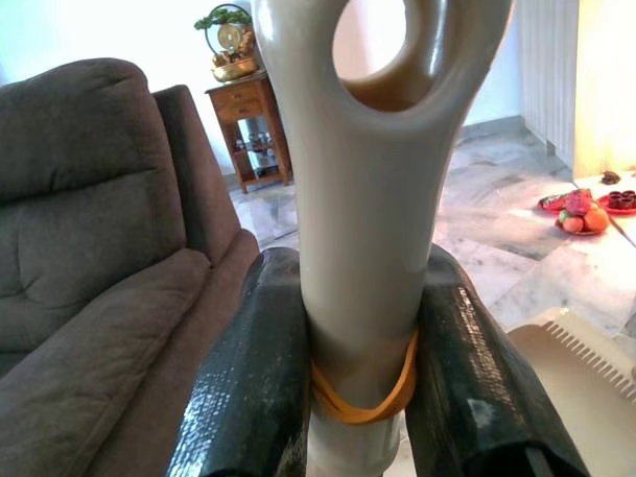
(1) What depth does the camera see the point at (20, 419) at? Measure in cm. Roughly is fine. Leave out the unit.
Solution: 52
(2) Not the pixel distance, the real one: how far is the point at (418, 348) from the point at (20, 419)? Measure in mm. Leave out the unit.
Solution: 621
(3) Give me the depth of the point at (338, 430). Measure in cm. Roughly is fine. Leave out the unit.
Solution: 8
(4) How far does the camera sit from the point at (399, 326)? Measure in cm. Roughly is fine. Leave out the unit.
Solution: 7
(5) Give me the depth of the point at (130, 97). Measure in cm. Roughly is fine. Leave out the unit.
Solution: 84
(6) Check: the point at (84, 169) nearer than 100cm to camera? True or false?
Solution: true
